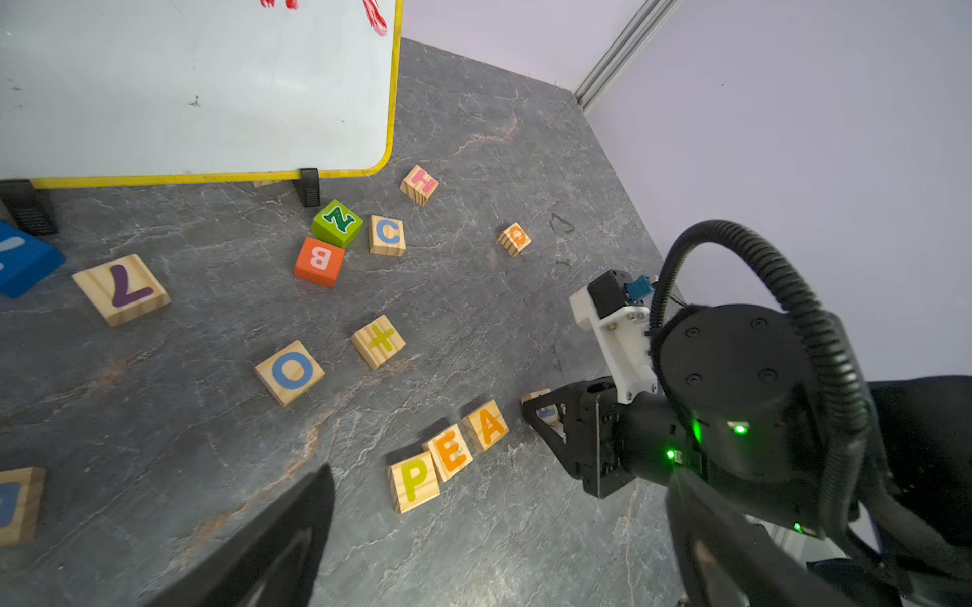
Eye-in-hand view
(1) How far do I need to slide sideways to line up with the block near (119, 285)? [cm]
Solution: Left by 22.2 cm.
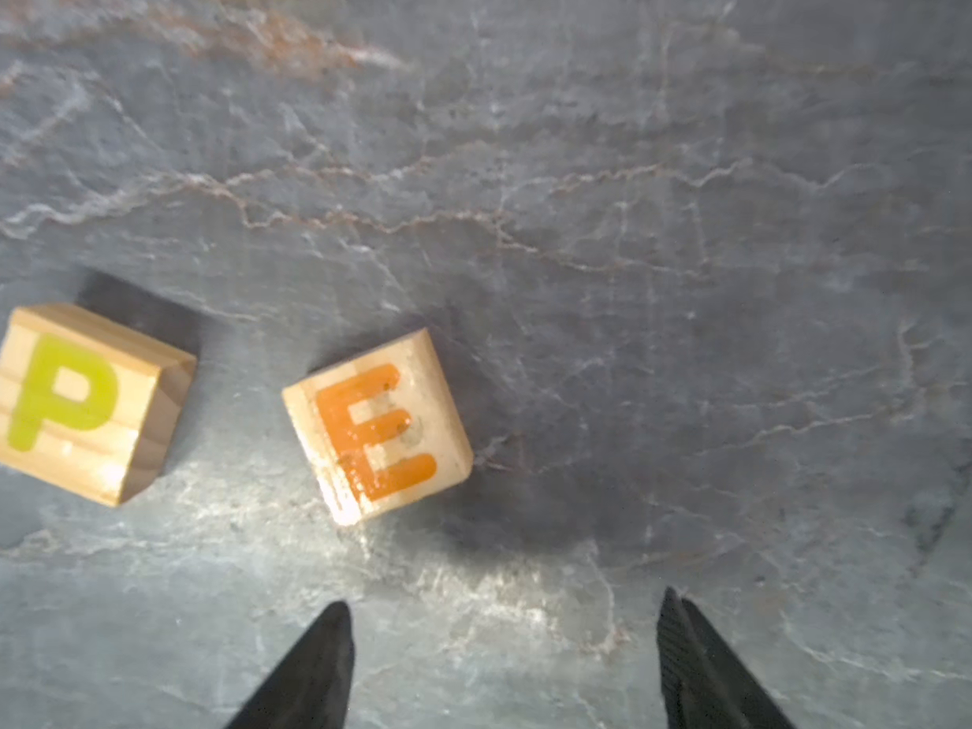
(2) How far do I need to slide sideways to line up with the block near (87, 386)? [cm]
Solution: Left by 8.2 cm.
